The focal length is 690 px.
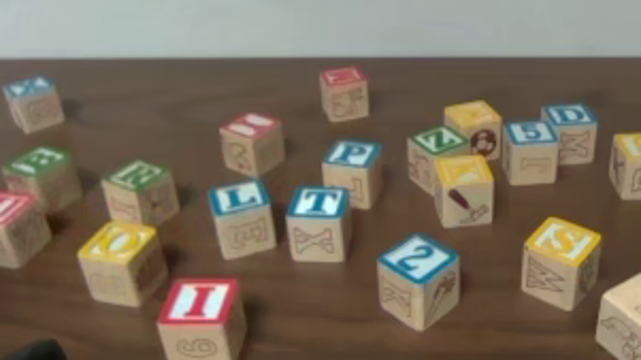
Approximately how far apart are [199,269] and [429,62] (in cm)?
30.5

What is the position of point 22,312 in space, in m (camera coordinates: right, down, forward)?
(-0.151, 0.067, 0.381)

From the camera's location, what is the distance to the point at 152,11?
0.638 meters

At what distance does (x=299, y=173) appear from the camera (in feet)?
1.542

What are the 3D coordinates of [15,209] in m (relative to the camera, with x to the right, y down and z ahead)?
(-0.165, 0.016, 0.407)

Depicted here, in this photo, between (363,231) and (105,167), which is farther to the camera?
(105,167)

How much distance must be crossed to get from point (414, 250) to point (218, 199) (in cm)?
11.7

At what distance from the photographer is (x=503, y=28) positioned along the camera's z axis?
591 mm

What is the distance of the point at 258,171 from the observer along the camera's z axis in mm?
468

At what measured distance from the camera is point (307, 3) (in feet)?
1.993

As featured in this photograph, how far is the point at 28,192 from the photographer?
0.444 metres

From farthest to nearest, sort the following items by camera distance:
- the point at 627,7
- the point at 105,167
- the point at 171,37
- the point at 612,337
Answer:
the point at 171,37
the point at 627,7
the point at 105,167
the point at 612,337

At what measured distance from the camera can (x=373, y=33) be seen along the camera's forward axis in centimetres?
61.2

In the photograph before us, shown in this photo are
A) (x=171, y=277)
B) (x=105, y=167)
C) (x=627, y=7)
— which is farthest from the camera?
(x=627, y=7)

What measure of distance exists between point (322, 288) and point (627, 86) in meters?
0.329

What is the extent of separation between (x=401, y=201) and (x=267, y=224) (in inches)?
3.52

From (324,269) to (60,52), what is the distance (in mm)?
414

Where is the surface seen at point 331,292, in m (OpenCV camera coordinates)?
(0.007, 0.059, 0.369)

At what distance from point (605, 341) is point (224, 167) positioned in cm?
27.6

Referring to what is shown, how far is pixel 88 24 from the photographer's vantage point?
65.5 centimetres

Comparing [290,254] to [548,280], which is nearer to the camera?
[548,280]

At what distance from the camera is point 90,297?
1.268ft

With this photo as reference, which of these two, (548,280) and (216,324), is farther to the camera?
(548,280)
